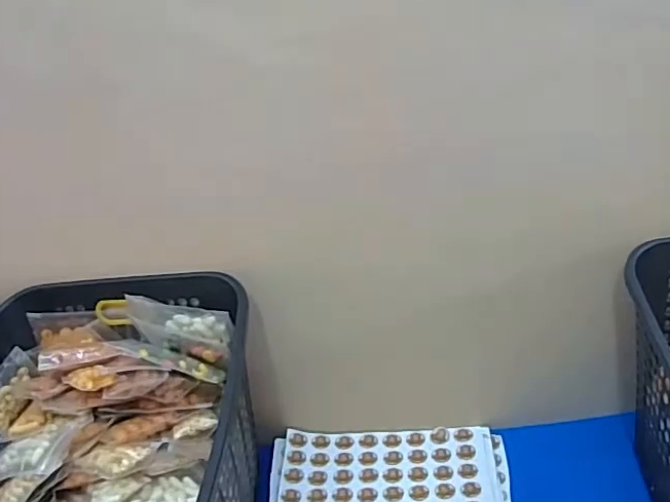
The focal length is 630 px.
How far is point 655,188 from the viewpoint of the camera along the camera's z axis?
0.766 m

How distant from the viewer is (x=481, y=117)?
0.762 meters

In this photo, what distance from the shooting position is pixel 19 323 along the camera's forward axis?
905 mm

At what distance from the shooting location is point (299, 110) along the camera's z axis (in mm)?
793

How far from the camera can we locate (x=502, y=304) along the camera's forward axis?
0.883 meters
